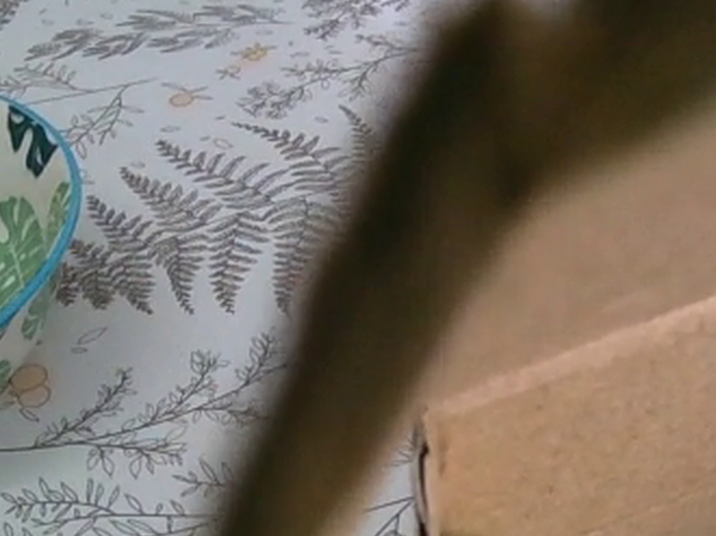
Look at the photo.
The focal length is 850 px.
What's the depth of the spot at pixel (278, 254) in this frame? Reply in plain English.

The estimated depth of the spot at pixel (278, 254) from the camera is 29.0 centimetres.

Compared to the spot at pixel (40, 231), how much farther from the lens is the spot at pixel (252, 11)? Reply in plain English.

Relative to the spot at pixel (40, 231), the spot at pixel (252, 11) is further back by 14.6 centimetres.

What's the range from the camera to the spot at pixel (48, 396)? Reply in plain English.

Measured from the camera, the spot at pixel (48, 396) is 24.9 centimetres away.

